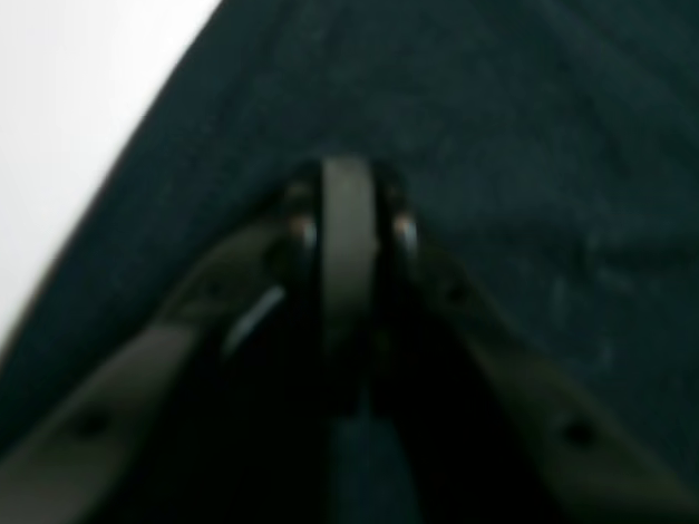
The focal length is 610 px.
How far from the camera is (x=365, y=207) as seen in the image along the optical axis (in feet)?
0.35

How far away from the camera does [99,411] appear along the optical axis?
0.07 meters

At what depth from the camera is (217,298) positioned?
0.281 ft

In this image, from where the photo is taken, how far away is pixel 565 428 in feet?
0.22

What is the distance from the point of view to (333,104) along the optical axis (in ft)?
0.46

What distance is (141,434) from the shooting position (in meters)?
0.06

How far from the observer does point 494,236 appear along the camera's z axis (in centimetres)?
14.8

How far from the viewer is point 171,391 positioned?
0.07 metres
